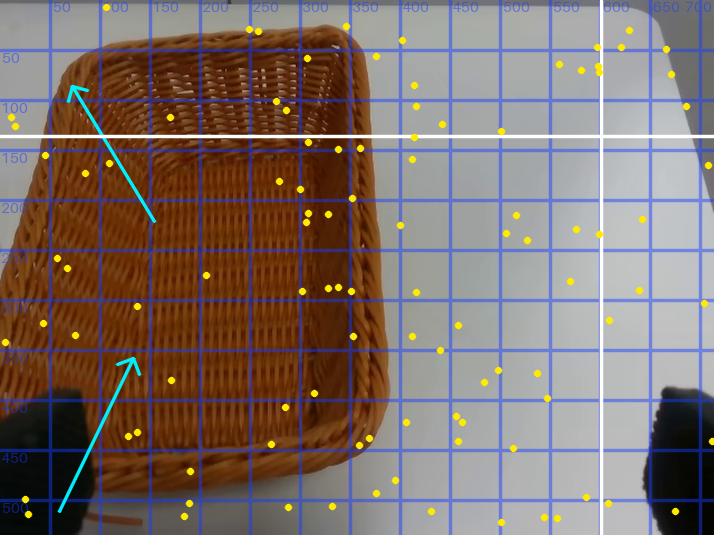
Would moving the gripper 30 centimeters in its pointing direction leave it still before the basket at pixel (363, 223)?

no

